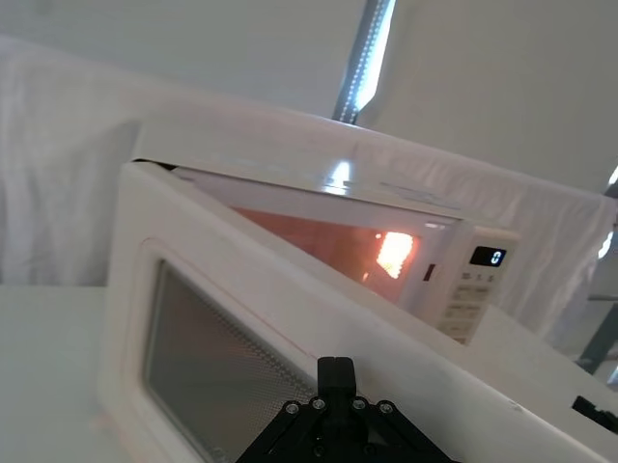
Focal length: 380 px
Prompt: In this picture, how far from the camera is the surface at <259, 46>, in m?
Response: 0.794

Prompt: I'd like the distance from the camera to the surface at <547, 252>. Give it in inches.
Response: 43.8

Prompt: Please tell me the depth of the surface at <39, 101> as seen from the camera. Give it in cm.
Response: 49.3

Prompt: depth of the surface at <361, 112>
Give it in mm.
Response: 928

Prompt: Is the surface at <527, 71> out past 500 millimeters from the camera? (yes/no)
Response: Yes.

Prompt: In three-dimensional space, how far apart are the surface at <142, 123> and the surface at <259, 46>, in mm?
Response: 360

